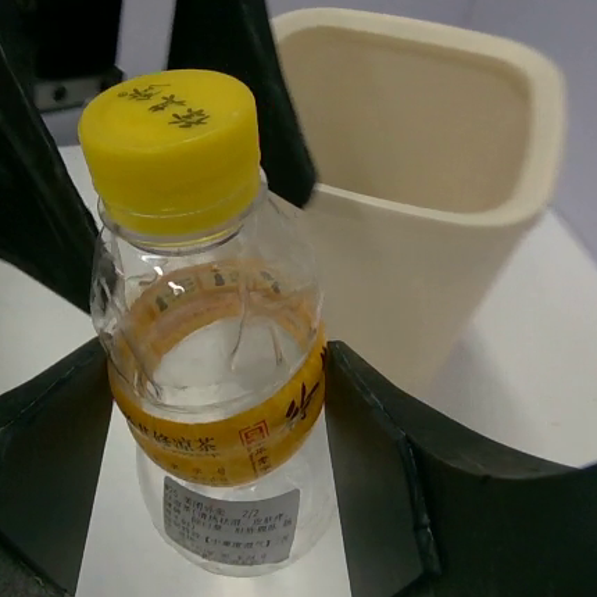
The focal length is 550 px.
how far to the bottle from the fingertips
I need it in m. about 0.042 meters
